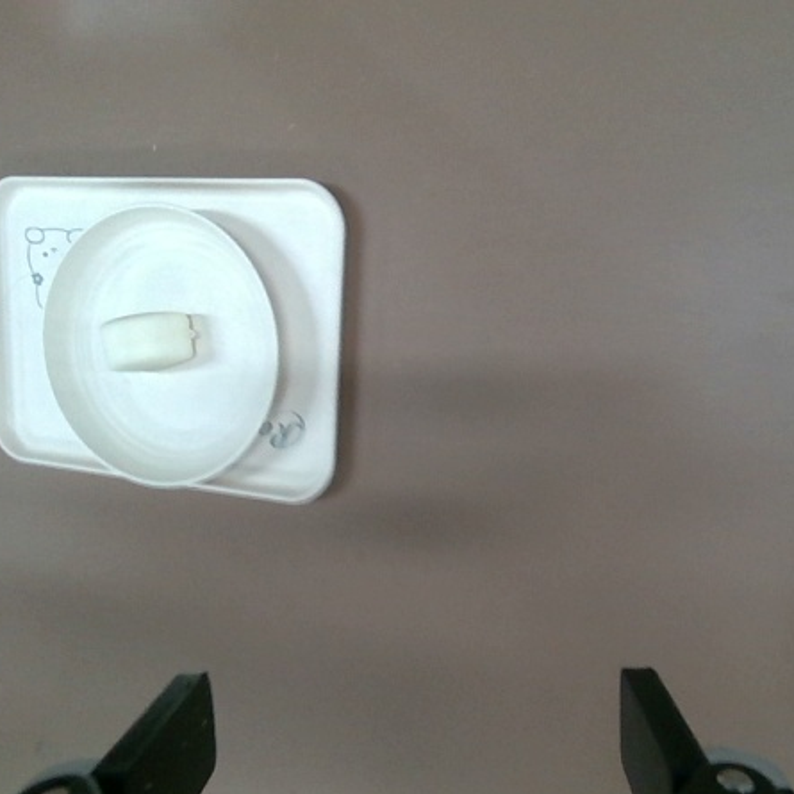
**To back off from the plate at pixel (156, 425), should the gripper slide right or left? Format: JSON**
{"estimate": "right"}

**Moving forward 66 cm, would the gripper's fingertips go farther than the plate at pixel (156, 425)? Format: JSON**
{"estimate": true}

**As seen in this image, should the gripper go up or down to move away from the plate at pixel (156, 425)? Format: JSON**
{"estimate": "down"}

